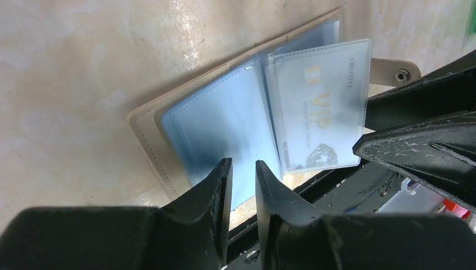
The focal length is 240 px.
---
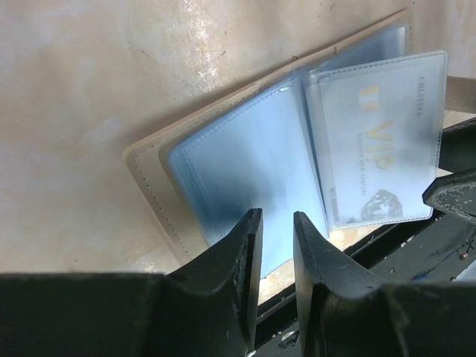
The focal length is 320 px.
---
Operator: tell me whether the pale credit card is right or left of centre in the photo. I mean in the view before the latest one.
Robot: right
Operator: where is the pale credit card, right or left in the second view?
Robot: right
